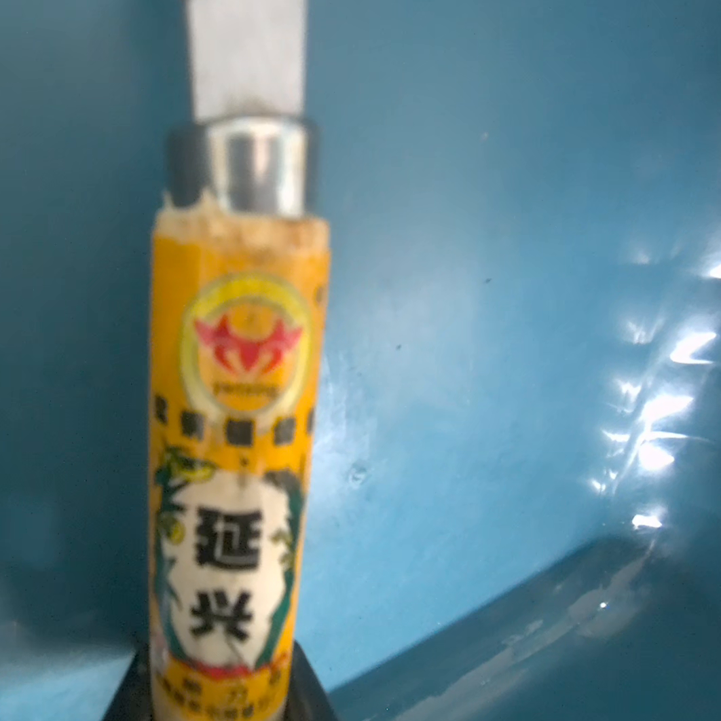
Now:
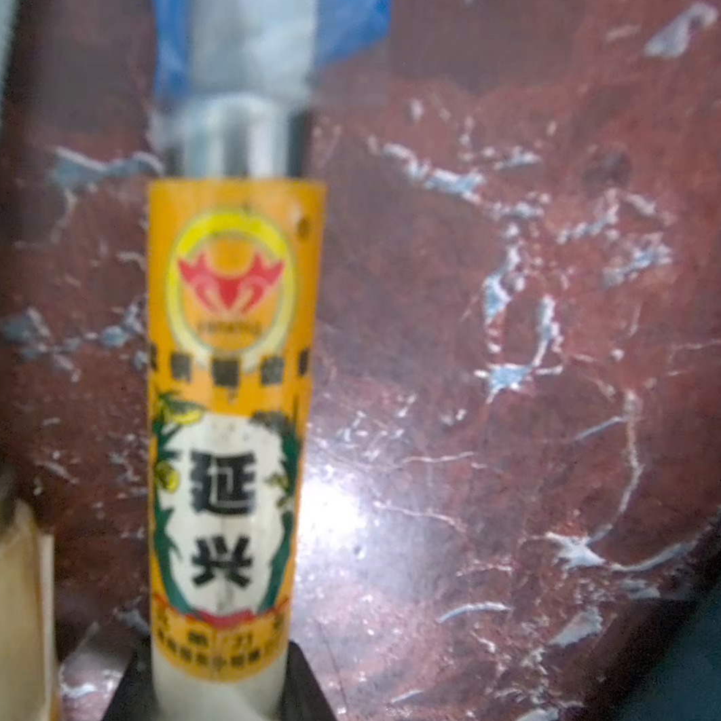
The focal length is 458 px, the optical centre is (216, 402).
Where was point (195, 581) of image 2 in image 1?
moved
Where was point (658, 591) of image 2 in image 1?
out of view
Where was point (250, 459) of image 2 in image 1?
moved
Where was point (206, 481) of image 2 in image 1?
moved
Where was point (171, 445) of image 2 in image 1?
moved
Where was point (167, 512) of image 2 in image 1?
moved
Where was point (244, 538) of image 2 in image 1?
moved
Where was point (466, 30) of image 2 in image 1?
out of view
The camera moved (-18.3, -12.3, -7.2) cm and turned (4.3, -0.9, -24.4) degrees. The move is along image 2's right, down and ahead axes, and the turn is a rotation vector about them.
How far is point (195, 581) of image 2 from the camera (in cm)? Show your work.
Same point in image 1: it moved, so can't triangulate
Estimated depth ≈ 6.1 cm
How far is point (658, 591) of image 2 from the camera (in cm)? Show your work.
Same point in image 1: out of view, so can't triangulate
Estimated depth ≈ 11.2 cm
